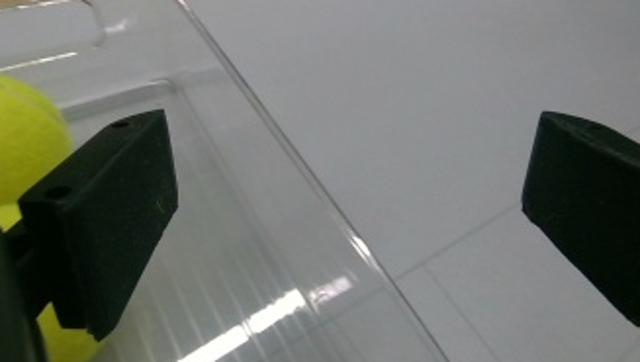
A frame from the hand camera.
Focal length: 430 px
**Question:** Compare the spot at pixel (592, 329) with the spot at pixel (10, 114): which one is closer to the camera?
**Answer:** the spot at pixel (10, 114)

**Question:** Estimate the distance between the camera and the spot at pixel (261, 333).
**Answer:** 19.1cm

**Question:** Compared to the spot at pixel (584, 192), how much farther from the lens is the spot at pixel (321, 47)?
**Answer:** 24.1cm

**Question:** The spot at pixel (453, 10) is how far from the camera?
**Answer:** 38.3cm

